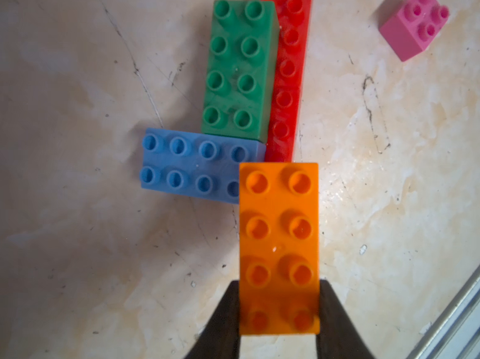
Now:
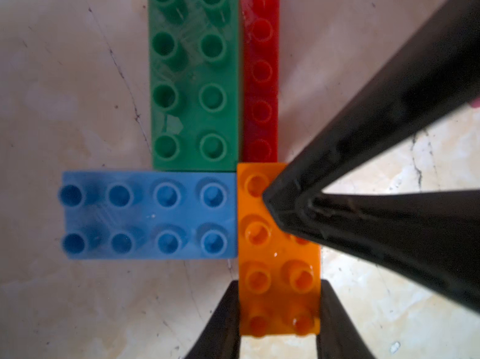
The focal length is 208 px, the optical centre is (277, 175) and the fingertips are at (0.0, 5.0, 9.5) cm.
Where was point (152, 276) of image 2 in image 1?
[161, 212]
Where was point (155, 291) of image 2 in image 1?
[165, 225]
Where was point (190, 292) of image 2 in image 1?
[197, 223]
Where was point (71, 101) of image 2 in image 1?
[69, 55]
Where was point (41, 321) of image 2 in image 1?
[55, 267]
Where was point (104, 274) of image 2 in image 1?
[115, 215]
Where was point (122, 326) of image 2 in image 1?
[136, 261]
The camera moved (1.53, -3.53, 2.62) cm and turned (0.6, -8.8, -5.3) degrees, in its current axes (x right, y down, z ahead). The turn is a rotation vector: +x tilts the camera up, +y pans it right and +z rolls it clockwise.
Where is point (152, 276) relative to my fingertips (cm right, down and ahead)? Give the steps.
In image 1: (161, 212)
Lens distortion: small
Corrected for the turn = (161, 212) rotated by (-0.6, 8.8, 5.3) degrees = (197, 203)
Shift in y = 203 - 276 = -73 px
Pixels from centre = 203 - 175 = 28 px
Depth = (focal length * move down - pixels from centre * move ahead) / shift = (208 * (-3.53) - 28 * 2.62) / (-73) = (-734.24 - 73.36) / (-73) = -807.6 / (-73) = 11.1 cm
Right of the camera ~ -6.7 cm
Down from the camera ~ 5.1 cm
Offset = (right, down, depth) - fingertips = (-6.7, 5.1, 11.1) - (0.0, 5.0, 9.5) = (-6.7, 0.1, 1.6) cm
Between the fingers? no
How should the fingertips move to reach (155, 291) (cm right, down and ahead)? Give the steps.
In image 1: (165, 225)
Lens distortion: small
Corrected for the turn = (165, 225) rotated by (-0.6, 8.8, 5.3) degrees = (199, 215)
Shift in y = 215 - 291 = -76 px
Pixels from centre = 215 - 175 = 40 px
Depth = (focal length * move down - pixels from centre * move ahead) / shift = (208 * (-3.53) - 40 * 2.62) / (-76) = (-734.24 - 104.8) / (-76) = -839.04 / (-76) = 11.0 cm
Right of the camera ~ -6.5 cm
Down from the camera ~ 5.8 cm
Offset = (right, down, depth) - fingertips = (-6.5, 5.8, 11.0) - (0.0, 5.0, 9.5) = (-6.5, 0.8, 1.5) cm
Between the fingers? no
